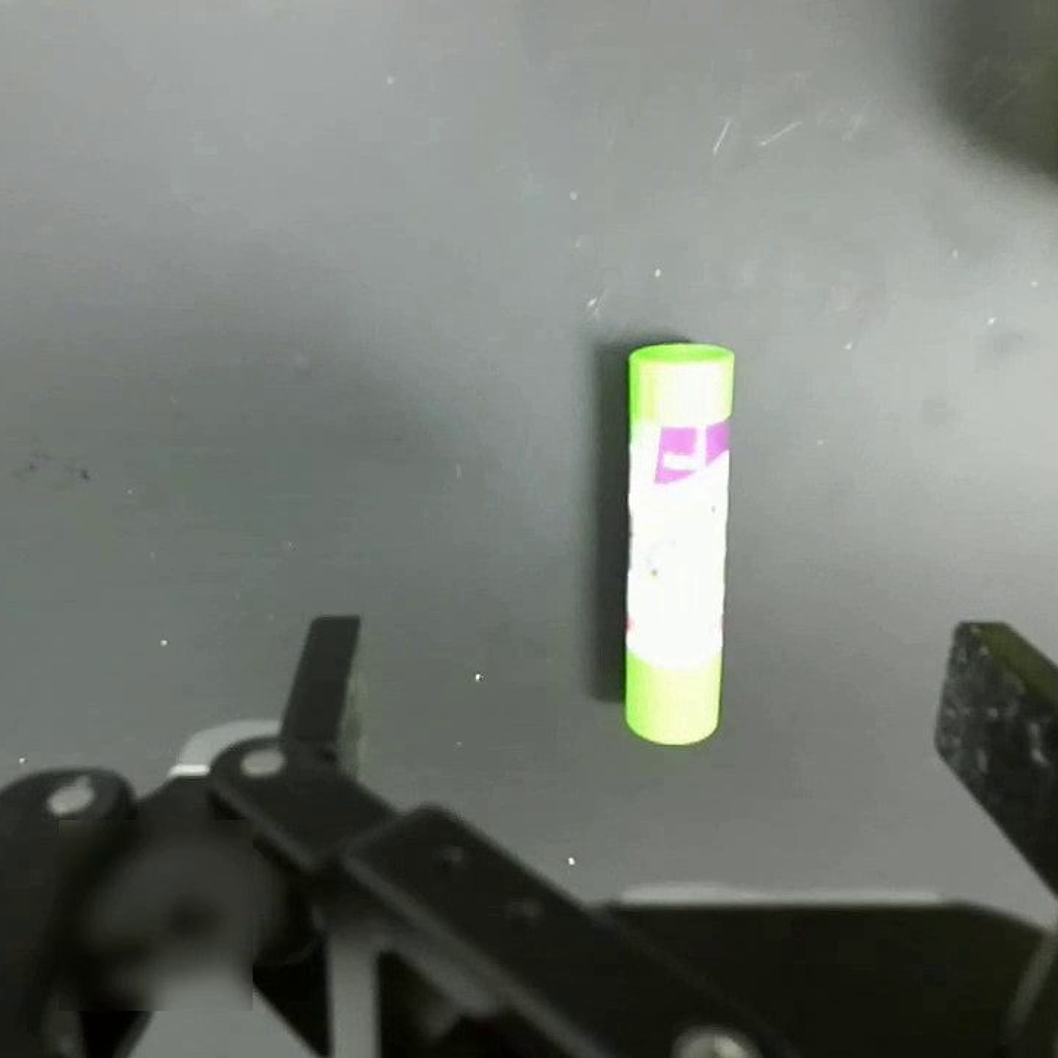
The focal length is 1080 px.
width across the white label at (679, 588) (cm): 2.4
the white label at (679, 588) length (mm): 66
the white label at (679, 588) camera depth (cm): 28.3
